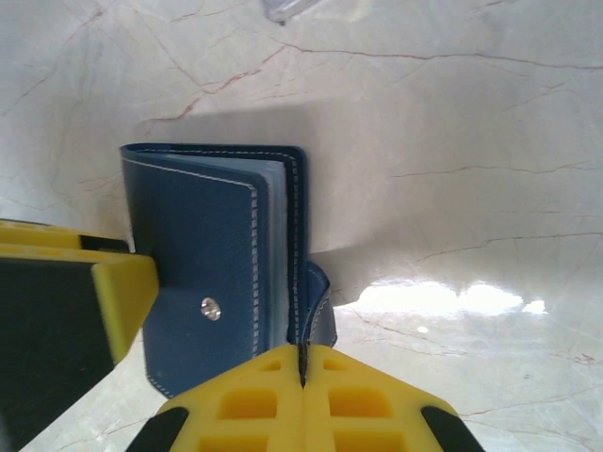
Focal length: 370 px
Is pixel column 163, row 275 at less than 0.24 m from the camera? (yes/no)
Yes
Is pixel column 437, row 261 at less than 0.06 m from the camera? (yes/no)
No
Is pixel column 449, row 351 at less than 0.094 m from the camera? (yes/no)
No
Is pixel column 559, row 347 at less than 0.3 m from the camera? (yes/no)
Yes
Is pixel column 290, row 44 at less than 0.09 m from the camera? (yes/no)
No
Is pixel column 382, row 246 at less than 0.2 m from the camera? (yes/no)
Yes
